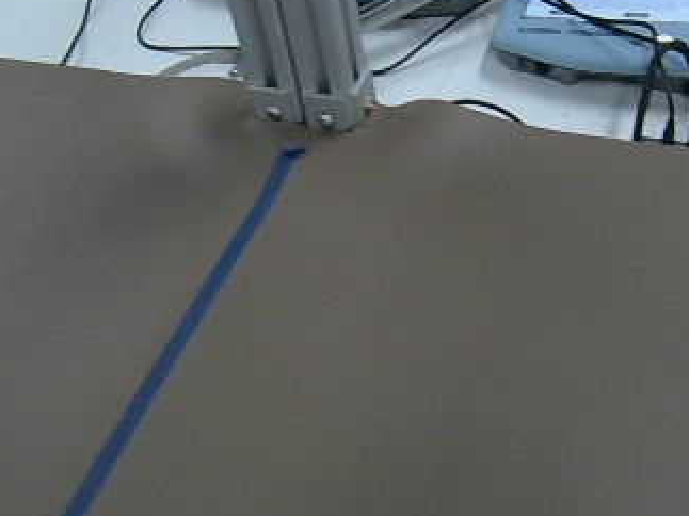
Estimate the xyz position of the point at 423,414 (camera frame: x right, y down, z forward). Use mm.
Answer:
(35, 69, 427)

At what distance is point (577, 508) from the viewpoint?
38.4cm

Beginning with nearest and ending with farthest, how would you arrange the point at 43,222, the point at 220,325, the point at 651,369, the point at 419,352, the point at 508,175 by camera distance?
the point at 651,369 → the point at 419,352 → the point at 220,325 → the point at 508,175 → the point at 43,222

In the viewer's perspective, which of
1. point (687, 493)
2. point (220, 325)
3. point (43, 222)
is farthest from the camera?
point (43, 222)

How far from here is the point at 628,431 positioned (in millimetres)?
405

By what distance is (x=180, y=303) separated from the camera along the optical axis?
19.61 inches

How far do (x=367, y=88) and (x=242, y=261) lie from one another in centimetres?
12.7

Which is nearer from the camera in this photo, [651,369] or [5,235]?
[651,369]

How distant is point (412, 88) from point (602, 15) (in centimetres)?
14.8

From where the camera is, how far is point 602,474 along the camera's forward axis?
393 mm

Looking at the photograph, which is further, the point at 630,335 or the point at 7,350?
the point at 7,350

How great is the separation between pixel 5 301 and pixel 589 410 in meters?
0.30

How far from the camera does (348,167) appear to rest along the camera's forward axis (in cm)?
54.8

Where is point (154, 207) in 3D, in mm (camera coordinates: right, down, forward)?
(-105, -27, 553)

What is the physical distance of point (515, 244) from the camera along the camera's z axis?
1.610 ft

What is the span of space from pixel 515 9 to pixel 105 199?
0.36m

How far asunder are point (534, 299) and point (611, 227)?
6.0 cm

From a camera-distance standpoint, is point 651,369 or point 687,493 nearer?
point 687,493

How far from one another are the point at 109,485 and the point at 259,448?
6.7 centimetres

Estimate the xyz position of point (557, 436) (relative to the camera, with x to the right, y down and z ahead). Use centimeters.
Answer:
(9.0, 7.5, 40.9)

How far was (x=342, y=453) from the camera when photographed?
419 millimetres

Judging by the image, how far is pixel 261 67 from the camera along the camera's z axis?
55.8 cm

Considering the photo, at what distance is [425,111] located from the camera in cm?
56.7
